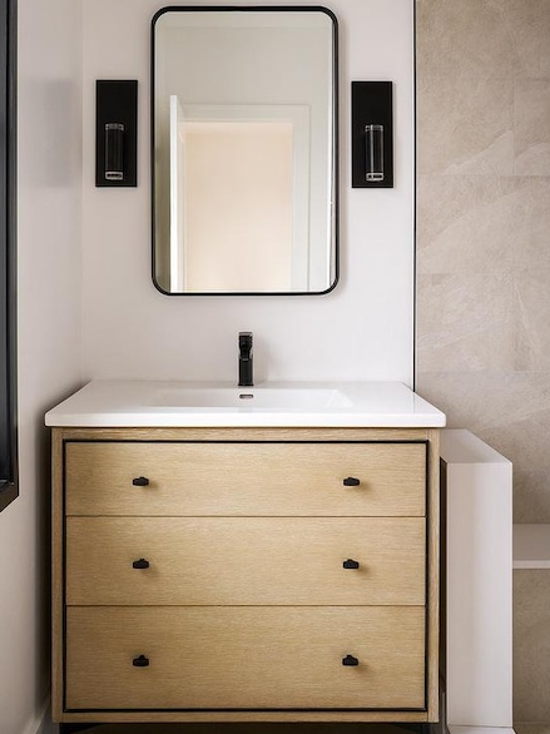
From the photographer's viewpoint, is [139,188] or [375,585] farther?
[139,188]

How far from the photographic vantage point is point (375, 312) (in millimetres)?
2244

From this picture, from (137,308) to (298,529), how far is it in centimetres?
87

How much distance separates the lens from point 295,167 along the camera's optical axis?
216cm

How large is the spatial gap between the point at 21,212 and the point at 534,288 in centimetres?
147

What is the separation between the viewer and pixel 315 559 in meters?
1.73

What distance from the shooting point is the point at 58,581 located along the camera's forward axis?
1.71 meters

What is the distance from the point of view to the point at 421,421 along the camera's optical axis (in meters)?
1.69

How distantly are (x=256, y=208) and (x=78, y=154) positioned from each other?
0.54 metres

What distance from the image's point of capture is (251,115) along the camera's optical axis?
214 centimetres

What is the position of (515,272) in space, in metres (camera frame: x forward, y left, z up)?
(2.24, -0.71, 0.28)

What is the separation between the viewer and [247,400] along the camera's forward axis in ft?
6.68

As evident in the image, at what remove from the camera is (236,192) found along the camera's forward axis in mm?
2150

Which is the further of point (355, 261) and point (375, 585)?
point (355, 261)

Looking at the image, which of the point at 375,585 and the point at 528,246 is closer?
the point at 375,585

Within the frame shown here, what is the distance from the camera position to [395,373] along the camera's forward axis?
2.27 metres

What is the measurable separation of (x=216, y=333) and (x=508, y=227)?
3.02ft

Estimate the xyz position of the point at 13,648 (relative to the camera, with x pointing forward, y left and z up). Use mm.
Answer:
(1606, 554, -593)

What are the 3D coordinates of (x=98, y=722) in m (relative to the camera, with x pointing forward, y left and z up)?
(1.73, 0.40, -0.80)

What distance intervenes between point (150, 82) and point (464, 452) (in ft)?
4.48

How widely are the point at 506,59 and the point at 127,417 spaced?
1.53m
